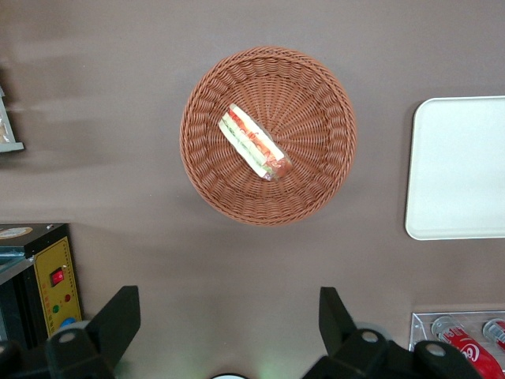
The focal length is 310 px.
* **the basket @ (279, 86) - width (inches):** 11.4
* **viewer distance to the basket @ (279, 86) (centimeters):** 52.8
